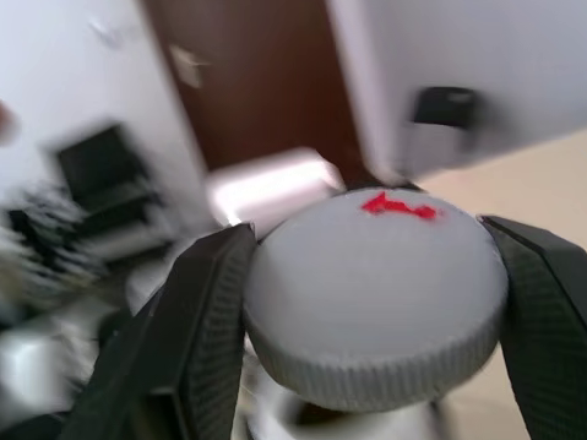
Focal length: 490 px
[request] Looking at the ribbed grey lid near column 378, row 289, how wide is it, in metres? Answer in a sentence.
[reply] To grasp the ribbed grey lid near column 378, row 289, the gripper must open about 0.04 metres.
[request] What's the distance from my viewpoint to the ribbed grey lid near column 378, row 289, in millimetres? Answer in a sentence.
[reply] From the lens, the ribbed grey lid near column 378, row 289 is about 86 millimetres away.
